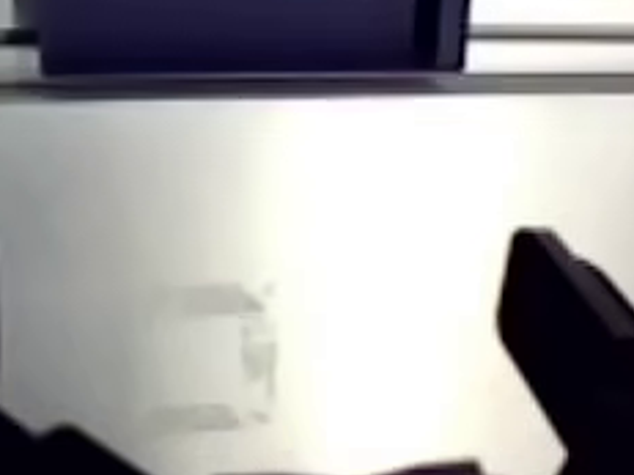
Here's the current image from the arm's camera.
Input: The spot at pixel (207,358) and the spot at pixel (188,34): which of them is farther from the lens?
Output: The spot at pixel (207,358).
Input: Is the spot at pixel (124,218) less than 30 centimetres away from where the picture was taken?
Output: No.
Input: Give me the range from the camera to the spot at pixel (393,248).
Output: 58.0 centimetres.
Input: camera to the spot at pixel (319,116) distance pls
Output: 53.4 centimetres.
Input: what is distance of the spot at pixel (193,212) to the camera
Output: 54.5 centimetres.
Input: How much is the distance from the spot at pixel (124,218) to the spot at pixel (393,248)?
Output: 14.8 centimetres.
